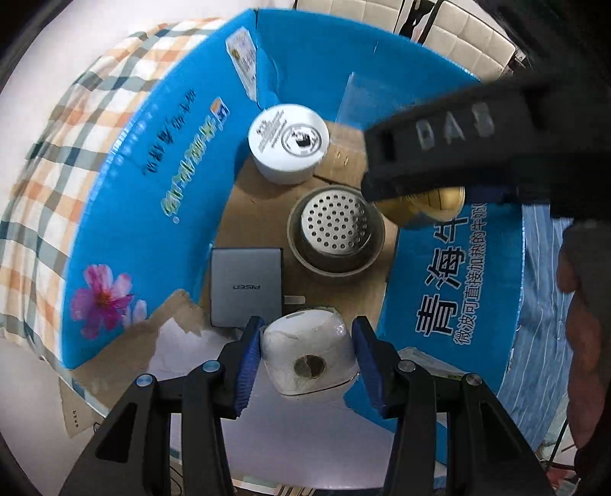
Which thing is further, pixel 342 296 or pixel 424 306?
pixel 342 296

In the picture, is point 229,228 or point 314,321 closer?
point 314,321

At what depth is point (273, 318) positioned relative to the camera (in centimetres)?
16.2

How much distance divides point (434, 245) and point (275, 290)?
13.7cm

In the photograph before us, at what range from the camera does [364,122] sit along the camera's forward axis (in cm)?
22.0

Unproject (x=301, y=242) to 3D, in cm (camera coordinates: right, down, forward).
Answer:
(-0.4, -1.2, 16.0)

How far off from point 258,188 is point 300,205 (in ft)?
0.214

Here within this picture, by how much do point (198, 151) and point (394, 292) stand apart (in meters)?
0.205

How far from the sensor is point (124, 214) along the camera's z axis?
109 mm

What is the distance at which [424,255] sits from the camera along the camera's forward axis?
0.607 ft

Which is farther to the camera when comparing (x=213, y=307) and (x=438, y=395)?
(x=213, y=307)

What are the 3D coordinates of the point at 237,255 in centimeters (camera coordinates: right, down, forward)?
(-5.1, -0.3, 16.6)

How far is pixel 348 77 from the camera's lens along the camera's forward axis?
0.182 metres

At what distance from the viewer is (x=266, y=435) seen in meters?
0.158

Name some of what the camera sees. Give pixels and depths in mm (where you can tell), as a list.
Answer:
- grey PISEN power bank (246,286): 163 mm
- white round jar (288,143): 177 mm
- perforated metal strainer (334,232): 153 mm
- tufted white headboard (438,34)
- plaid sheet (57,171)
- blue cardboard box (179,183): 147 mm

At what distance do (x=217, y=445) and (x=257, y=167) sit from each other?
0.669ft

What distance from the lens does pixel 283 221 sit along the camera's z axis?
20.9cm

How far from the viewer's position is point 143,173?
0.377ft
